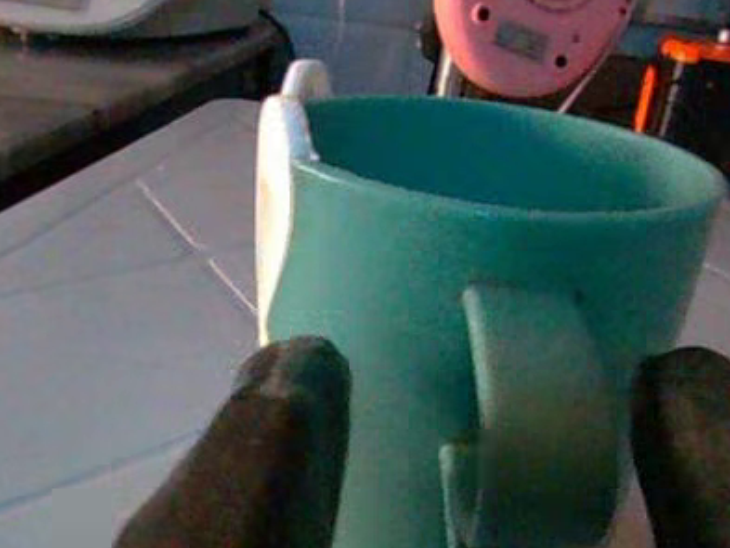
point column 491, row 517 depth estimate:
8.5 centimeters
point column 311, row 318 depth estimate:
12.6 centimeters
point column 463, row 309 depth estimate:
10.9 centimeters
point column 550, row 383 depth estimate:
8.8 centimeters
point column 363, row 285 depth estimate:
11.6 centimeters
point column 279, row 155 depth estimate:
12.3 centimeters
